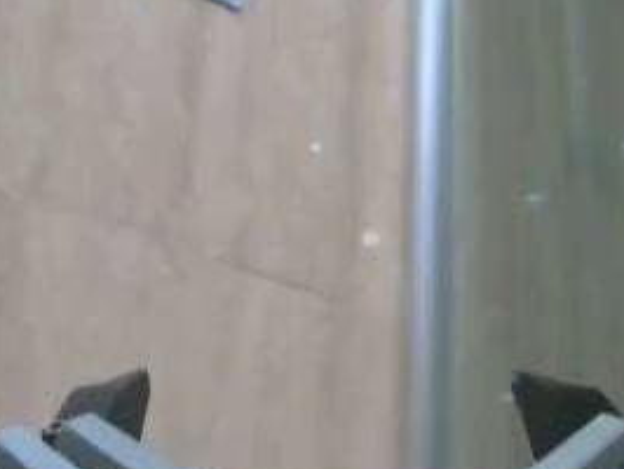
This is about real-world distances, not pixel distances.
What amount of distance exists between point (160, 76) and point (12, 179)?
6.45 inches

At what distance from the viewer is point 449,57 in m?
0.900

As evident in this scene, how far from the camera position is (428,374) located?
2.630 feet

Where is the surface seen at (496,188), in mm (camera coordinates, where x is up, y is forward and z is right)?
(38, 796, 191)

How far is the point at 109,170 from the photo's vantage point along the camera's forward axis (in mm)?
692

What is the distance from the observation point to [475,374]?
30.28 inches

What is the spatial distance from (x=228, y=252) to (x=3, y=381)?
0.733 feet

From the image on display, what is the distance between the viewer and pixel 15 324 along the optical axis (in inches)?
24.59

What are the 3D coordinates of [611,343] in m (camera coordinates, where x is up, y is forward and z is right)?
(-0.066, 0.640, 0.247)

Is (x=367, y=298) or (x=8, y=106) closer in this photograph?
(x=8, y=106)

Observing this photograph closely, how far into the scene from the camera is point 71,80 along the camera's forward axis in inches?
27.11

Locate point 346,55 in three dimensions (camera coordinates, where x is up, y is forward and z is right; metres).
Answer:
(0.157, 0.866, 0.038)

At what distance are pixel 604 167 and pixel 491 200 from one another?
0.460 feet

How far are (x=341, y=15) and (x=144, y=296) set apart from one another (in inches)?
13.88

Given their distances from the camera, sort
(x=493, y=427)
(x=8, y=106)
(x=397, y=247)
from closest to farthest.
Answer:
(x=8, y=106)
(x=493, y=427)
(x=397, y=247)

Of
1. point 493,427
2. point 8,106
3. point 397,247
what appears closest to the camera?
point 8,106

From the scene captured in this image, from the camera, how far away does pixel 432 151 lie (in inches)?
34.36

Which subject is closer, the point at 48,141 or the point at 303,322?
the point at 48,141

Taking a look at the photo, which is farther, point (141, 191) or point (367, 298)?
point (367, 298)

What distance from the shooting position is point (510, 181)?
0.781 meters

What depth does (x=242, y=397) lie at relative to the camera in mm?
719

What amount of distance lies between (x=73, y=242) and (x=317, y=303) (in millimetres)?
250

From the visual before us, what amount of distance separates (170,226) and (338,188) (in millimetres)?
199
